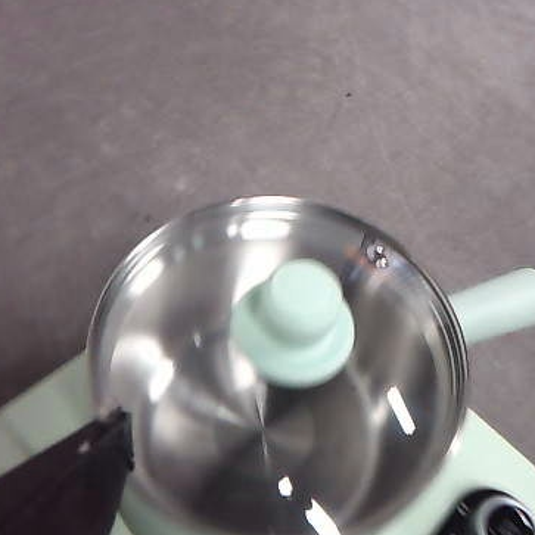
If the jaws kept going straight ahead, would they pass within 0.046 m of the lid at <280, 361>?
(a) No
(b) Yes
a
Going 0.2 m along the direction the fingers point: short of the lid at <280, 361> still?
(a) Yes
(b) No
b
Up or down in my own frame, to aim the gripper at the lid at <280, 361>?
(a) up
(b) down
b
